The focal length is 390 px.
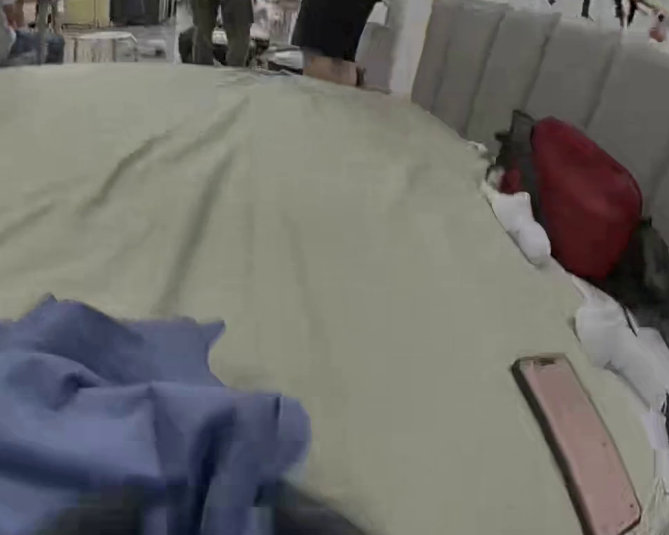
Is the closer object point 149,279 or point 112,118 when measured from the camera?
point 149,279

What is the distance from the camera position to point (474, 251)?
17.09 inches

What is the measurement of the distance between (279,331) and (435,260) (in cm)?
19.8

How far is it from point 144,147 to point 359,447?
0.412 m

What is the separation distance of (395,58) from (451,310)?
3.007 meters

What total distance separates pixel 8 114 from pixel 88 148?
25.1cm

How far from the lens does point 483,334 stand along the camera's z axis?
0.324m

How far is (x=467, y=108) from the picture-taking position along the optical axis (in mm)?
863

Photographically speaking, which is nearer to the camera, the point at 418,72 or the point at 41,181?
the point at 41,181

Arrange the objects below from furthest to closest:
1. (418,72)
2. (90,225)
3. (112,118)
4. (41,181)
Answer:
(418,72) → (112,118) → (41,181) → (90,225)

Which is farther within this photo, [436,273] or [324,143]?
[324,143]

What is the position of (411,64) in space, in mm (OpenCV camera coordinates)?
(681, -1555, 2832)

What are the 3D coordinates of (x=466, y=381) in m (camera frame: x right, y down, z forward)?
(0.100, 0.079, 0.275)

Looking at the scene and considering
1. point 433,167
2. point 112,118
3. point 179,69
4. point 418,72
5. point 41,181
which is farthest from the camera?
point 418,72

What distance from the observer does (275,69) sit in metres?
2.662

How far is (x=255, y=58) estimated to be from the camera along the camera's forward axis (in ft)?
11.079

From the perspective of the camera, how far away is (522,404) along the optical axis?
275mm

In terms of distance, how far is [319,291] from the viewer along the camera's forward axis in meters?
0.300

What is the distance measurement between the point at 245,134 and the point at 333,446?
0.449m

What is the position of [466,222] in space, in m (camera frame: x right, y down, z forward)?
(0.169, -0.058, 0.489)

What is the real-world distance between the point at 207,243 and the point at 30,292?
14.5 cm

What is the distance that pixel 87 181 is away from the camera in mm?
335

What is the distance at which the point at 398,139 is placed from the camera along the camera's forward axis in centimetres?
70.4
